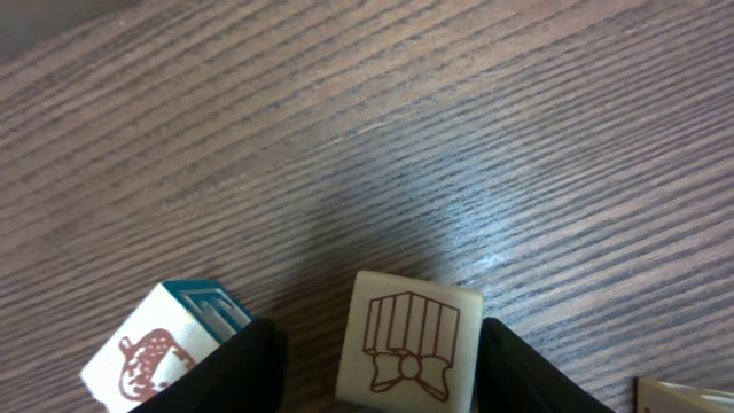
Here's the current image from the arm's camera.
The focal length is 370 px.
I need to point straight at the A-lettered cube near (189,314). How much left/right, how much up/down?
Left: 4.3 cm and up: 0.8 cm
